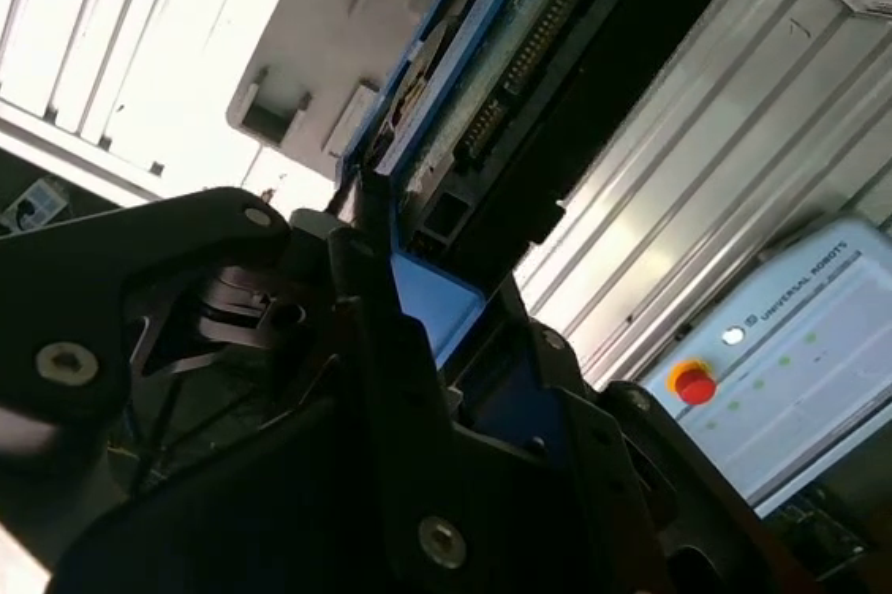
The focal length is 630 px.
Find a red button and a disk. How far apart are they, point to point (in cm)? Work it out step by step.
Red button: pixel (695, 383), depth: about 50.0 cm
Disk: pixel (511, 73), depth: about 12.0 cm
Offset in the image plane: about 25.8 cm
Depth offset = 50.0 - 12.0 = 38.0 cm
Total distance = sqrt(offset in the image plane^2 + depth offset^2) = sqrt(25.8^2 + 38.0^2) = 45.9 cm
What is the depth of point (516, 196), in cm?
12.3
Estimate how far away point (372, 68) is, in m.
0.423
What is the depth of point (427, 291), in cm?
12.3
